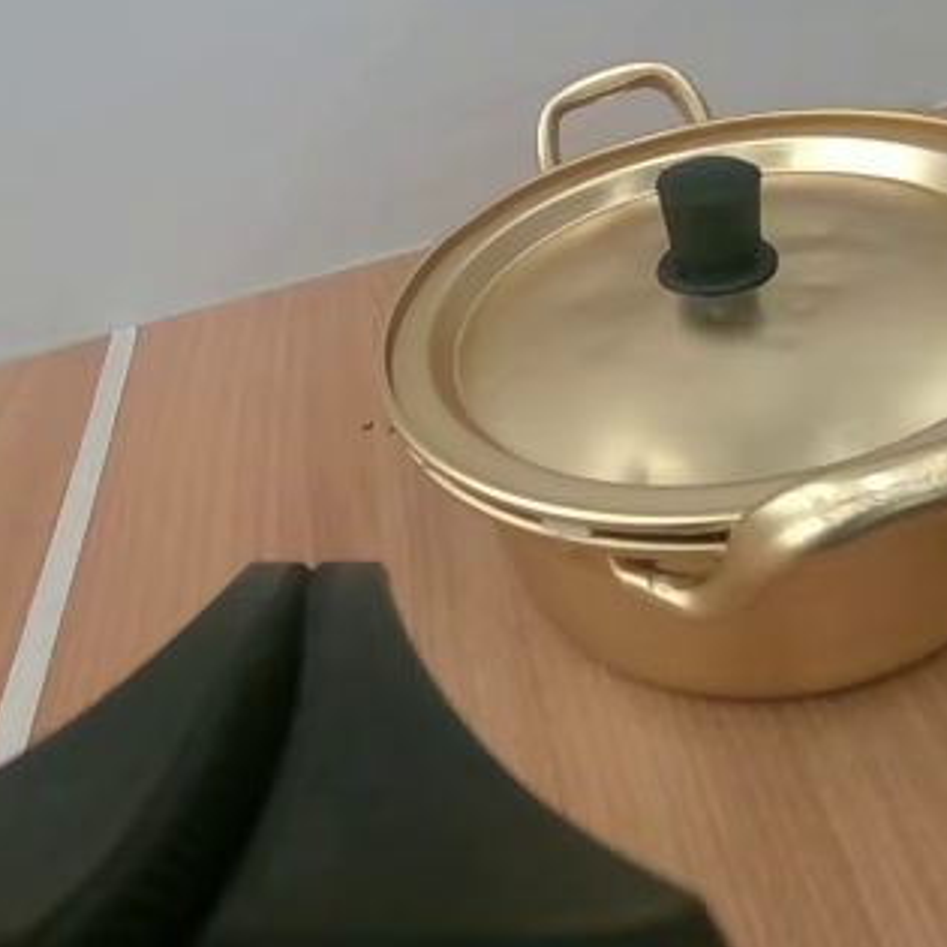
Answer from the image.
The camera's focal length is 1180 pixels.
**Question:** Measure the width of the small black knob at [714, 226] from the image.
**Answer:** about 2.0 cm

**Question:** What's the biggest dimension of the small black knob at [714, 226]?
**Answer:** about 3.2 cm

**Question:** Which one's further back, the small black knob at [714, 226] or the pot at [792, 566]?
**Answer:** the small black knob

